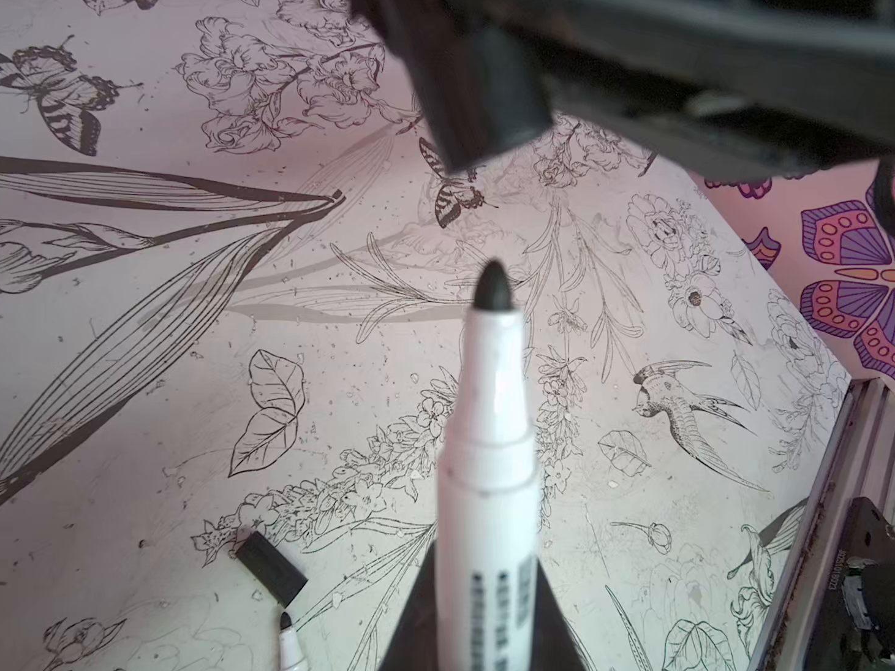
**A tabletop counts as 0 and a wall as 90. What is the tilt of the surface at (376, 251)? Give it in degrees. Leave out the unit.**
0

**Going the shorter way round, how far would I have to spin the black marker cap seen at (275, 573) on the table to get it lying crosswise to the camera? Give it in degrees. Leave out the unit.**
39

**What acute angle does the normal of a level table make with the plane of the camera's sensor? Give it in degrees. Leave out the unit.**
57

